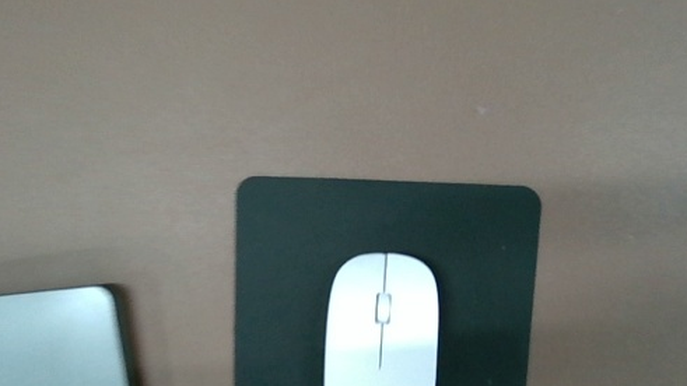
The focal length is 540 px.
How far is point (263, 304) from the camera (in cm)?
30.6
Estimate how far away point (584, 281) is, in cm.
29.3
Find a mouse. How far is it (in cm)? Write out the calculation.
Position in the image: (381, 341)
Edge pixels: (325, 354), (437, 359)
Size in pixels = √((437 − 325)² + (359 − 354)²) = 112 px
True size ≈ 5.9 cm
Distance = focal length × true size ÷ size in pixels = 540 × 5.9 ÷ 112 = 28.4 cm
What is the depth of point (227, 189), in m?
0.30
